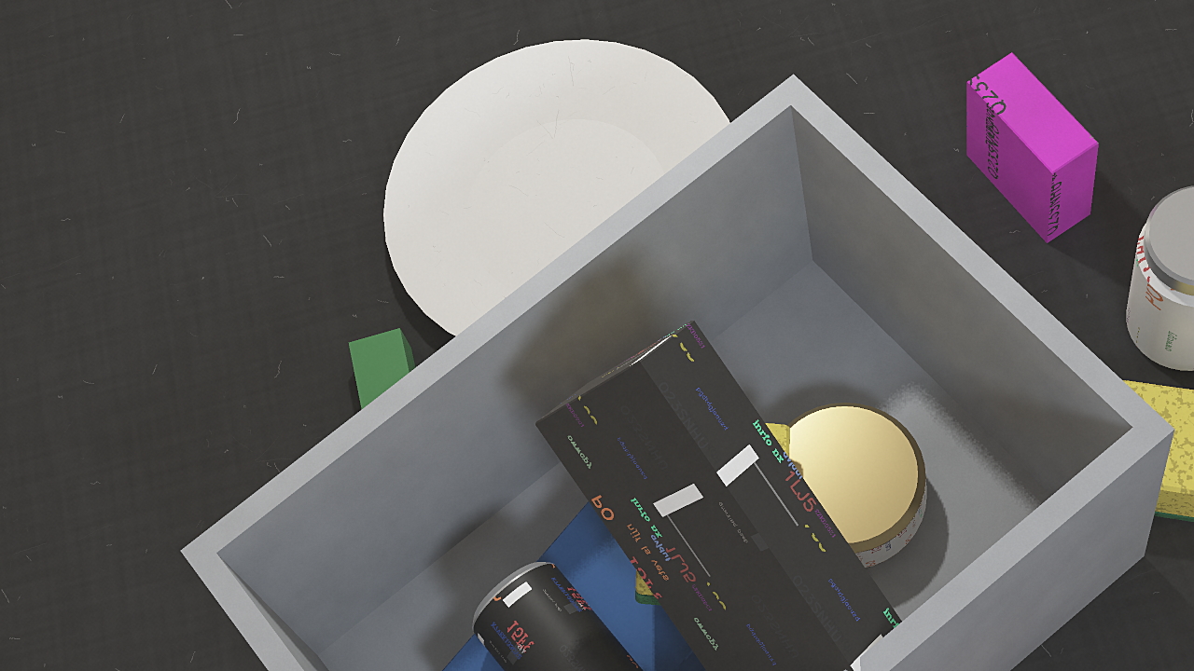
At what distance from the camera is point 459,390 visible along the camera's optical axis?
986 mm

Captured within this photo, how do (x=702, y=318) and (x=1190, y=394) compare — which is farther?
(x=702, y=318)

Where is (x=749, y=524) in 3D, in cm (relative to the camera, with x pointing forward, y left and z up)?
(86.8, -6.6, -8.1)

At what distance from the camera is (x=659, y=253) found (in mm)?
1021

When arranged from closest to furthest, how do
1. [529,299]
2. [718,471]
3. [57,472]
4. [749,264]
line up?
1. [718,471]
2. [529,299]
3. [749,264]
4. [57,472]

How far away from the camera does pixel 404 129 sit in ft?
4.055

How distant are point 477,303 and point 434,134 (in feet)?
0.384

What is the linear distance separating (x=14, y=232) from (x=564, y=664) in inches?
19.54

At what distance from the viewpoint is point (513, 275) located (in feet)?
3.853

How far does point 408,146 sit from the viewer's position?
1.205 metres

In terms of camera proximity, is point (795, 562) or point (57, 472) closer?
point (795, 562)

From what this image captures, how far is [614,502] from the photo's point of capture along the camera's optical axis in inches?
36.27

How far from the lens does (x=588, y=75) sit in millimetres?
1215

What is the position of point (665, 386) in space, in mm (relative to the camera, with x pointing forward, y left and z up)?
(867, -30, -22)

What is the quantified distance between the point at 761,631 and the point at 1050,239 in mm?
350

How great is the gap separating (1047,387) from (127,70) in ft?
2.110

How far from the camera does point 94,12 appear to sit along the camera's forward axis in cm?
131.5

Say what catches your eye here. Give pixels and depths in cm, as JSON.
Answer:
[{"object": "box", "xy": [716, 513], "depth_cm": 87.8}]
